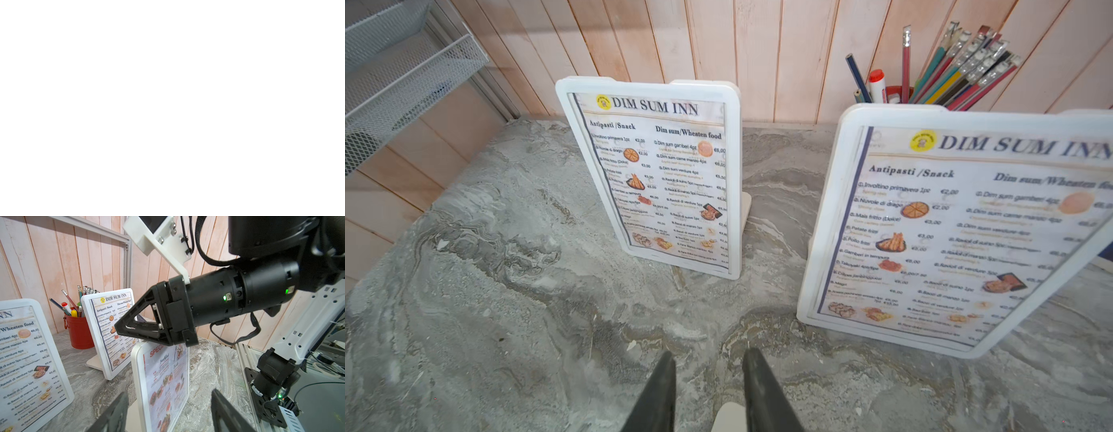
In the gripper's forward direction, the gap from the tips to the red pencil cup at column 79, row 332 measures 0.281 m.
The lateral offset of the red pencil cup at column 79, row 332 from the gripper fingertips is 0.292 m to the left.
